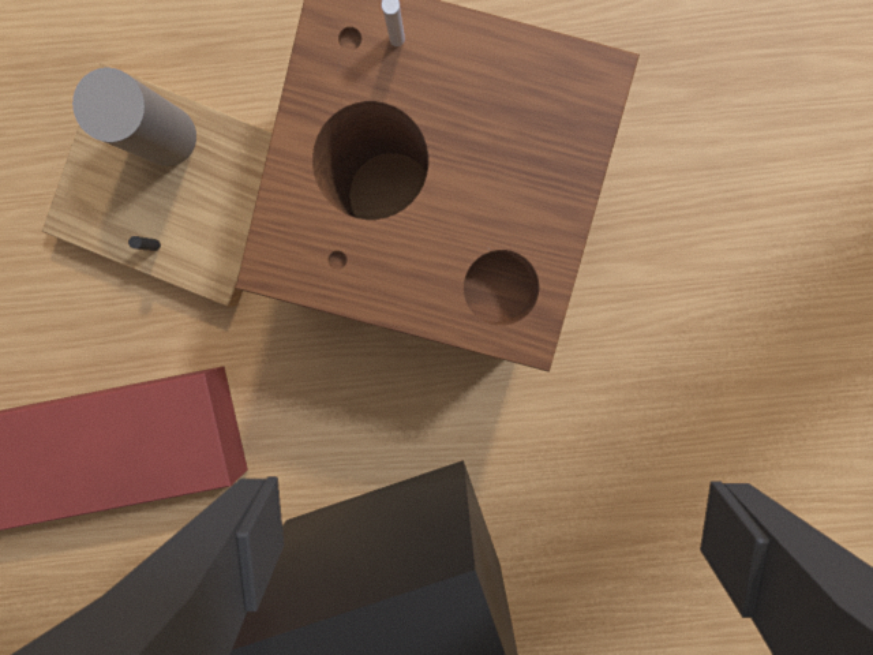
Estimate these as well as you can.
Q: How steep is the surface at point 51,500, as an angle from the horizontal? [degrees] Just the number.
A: 0
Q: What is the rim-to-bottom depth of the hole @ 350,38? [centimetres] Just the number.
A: 0.4
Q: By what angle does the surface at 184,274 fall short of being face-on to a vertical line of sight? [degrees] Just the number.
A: 0
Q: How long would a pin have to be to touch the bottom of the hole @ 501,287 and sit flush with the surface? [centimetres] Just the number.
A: 1.7
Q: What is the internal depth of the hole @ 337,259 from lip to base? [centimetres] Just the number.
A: 0.3
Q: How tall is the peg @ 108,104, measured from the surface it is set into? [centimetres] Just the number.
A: 4.3
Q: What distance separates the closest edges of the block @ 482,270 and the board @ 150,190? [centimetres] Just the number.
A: 1.3
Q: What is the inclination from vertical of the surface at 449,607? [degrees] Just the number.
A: 90
